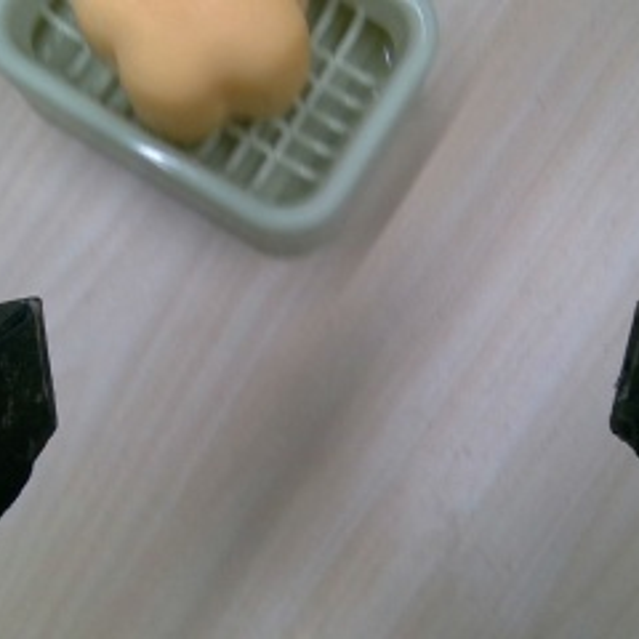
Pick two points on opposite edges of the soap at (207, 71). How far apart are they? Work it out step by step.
True size: about 4.9 cm
Endpoints: (113, 71), (307, 71)
Size in pixels = 307 - 113 = 194 px
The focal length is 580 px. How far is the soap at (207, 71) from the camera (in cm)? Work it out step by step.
Depth = focal length * true size / size in pixels = 580 * 4.9 / 194 = 14.6 cm
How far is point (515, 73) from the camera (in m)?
0.193
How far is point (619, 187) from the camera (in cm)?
19.0
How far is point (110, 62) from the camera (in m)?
0.149
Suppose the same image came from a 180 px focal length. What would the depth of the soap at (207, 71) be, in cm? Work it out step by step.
Depth = focal length * true size / size in pixels = 180 * 4.9 / 194 = 4.5 cm
